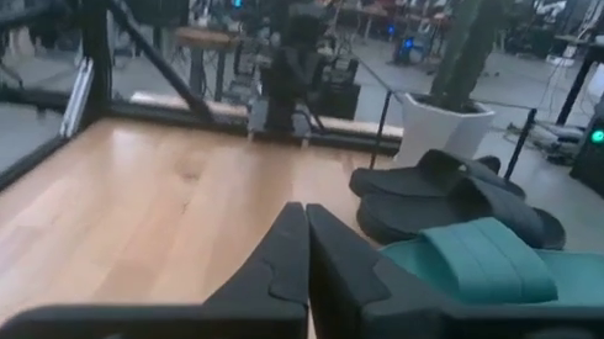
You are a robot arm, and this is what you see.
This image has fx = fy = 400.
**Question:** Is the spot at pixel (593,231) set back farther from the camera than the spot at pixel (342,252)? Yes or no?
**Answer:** Yes

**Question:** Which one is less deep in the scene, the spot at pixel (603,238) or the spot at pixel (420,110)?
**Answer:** The spot at pixel (420,110)

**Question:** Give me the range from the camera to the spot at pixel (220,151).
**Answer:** 69.4 cm

